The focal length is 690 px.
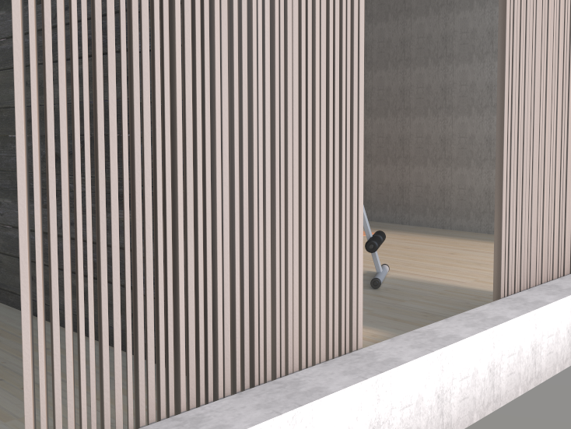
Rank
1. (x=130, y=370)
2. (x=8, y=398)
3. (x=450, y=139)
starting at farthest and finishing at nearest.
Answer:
(x=450, y=139) > (x=8, y=398) > (x=130, y=370)

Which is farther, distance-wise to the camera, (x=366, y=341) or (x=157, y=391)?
(x=366, y=341)

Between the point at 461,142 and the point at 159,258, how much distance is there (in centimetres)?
538

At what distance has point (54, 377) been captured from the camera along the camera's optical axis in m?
1.51

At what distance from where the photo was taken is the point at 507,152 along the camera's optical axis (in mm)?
2854

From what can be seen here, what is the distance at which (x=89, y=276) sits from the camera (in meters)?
1.54

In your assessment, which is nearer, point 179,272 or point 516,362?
point 179,272

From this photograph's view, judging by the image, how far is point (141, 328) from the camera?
165 centimetres

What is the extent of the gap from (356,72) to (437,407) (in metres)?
1.09

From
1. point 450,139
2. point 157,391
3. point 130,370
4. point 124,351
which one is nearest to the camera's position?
point 130,370

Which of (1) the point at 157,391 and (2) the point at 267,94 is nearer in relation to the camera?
(1) the point at 157,391

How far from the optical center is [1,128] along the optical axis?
3.79m

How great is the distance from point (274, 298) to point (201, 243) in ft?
1.07

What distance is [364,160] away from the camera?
7475mm

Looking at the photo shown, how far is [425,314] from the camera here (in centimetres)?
362

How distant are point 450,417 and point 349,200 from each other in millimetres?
794

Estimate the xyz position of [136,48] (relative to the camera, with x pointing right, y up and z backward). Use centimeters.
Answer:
(-34, 38, -157)

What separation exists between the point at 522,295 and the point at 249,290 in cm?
148

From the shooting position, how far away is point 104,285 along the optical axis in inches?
61.8

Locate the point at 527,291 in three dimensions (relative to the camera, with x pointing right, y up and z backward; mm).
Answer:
(1052, -335, -2969)

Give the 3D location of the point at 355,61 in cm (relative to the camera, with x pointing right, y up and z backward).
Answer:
(22, 47, -211)

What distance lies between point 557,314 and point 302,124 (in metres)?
1.52

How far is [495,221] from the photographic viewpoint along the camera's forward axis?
2911 millimetres
